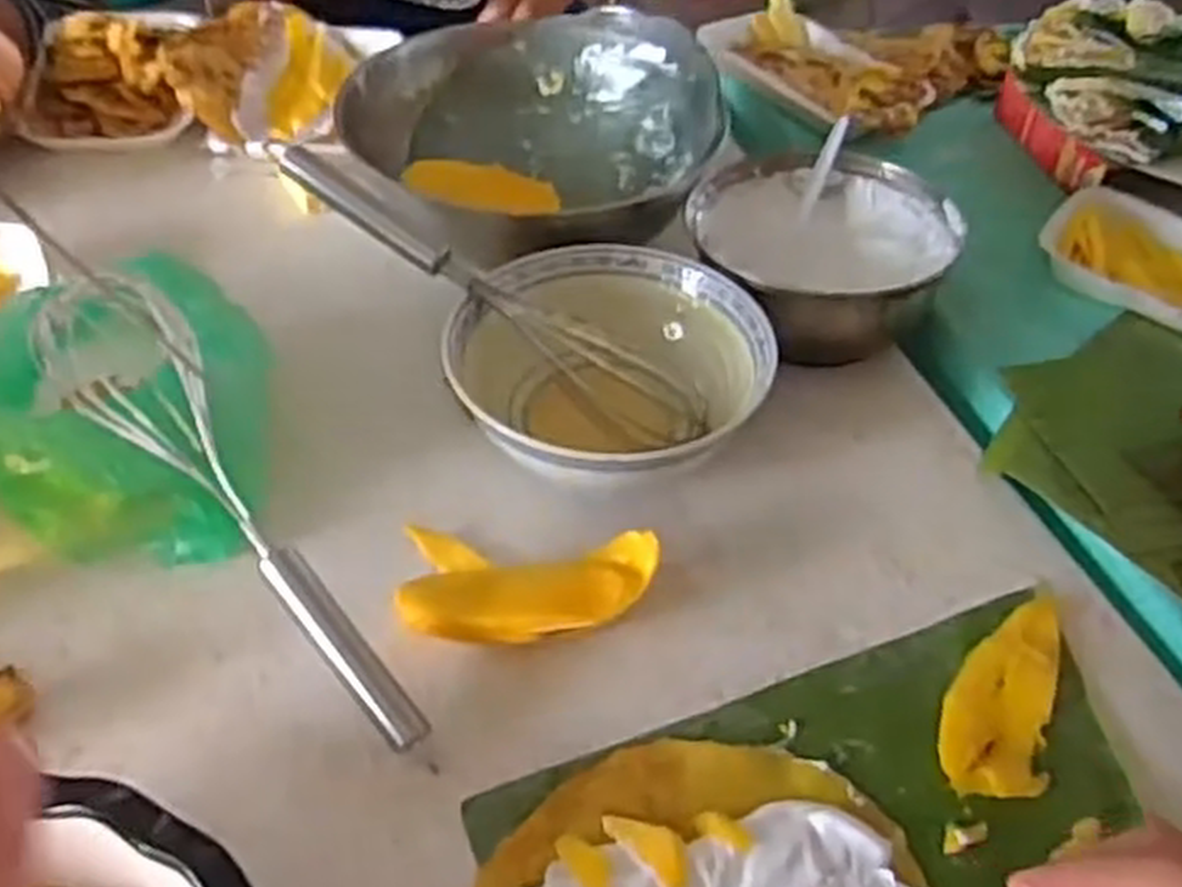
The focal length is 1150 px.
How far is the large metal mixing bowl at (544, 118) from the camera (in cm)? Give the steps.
Endpoints: (340, 140), (721, 81)
Actual size ≈ 25.3 cm
Apparent size = √((721 - 340)² + (140 - 81)²) = 386 px
Distance = focal length · actual size / apparent size = 1150 · 25.3 / 386 = 75.4 cm
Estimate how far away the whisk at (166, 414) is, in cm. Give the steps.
Endpoints: (32, 344), (430, 726)
Actual size ≈ 24.6 cm
Apparent size = √((430 - 32)² + (726 - 344)²) = 552 px
Distance = focal length · actual size / apparent size = 1150 · 24.6 / 552 = 51.2 cm
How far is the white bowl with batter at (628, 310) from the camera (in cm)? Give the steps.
Endpoints: (439, 362), (777, 362)
Actual size ≈ 18.5 cm
Apparent size = 777 - 439 = 338 px
Distance = focal length · actual size / apparent size = 1150 · 18.5 / 338 = 62.9 cm
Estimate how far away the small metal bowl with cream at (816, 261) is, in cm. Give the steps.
Endpoints: (687, 229), (967, 230)
Actual size ≈ 17.4 cm
Apparent size = √((967 - 687)² + (230 - 229)²) = 280 px
Distance = focal length · actual size / apparent size = 1150 · 17.4 / 280 = 71.5 cm
